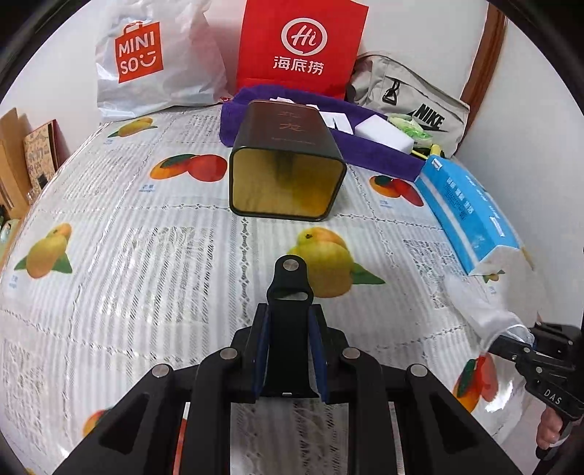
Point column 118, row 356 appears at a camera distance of 9.3 cm.
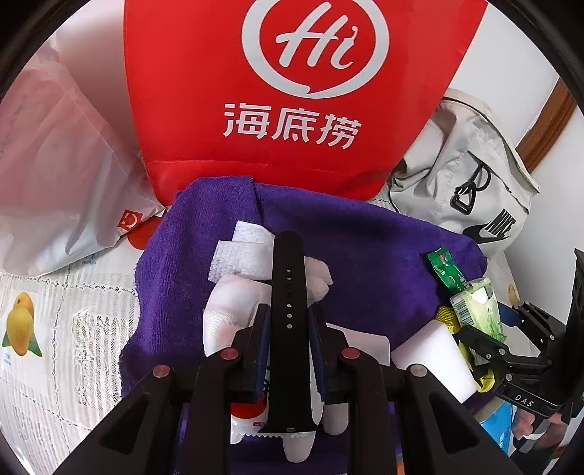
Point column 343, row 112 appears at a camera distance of 12.8 cm.
